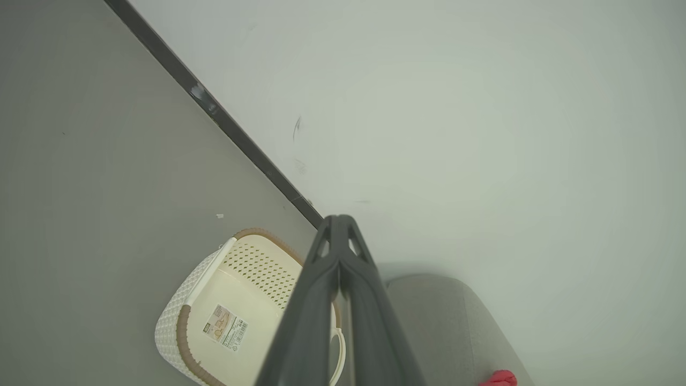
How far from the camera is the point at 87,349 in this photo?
0.327 m

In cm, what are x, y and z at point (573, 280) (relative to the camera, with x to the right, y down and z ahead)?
(65.9, 26.5, 71.7)

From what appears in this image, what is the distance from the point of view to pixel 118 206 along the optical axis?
420 mm

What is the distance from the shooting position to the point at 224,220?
0.570m

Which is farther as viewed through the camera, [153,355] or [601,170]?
[601,170]

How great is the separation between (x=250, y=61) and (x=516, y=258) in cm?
84.2

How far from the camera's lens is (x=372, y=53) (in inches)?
19.19

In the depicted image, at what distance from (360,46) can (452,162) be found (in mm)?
316

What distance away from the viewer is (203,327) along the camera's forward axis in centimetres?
44.5

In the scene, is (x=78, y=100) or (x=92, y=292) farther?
(x=78, y=100)

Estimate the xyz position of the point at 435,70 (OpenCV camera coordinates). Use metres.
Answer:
(0.174, -0.217, 0.481)

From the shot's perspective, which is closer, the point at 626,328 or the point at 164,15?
the point at 164,15

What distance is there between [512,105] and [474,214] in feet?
0.928

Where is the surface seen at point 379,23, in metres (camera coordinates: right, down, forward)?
(0.067, -0.288, 0.455)

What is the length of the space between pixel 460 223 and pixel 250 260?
526mm

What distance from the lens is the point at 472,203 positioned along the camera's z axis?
641mm

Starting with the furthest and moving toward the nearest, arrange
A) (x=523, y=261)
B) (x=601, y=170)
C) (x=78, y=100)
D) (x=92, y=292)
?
(x=523, y=261) → (x=601, y=170) → (x=78, y=100) → (x=92, y=292)

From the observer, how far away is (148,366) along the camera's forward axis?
0.373m

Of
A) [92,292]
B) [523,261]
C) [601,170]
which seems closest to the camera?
[92,292]

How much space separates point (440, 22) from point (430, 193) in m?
0.370

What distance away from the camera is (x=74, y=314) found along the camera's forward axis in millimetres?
330

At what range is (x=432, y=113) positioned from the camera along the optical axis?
531 millimetres

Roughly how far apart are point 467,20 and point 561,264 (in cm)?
67.9
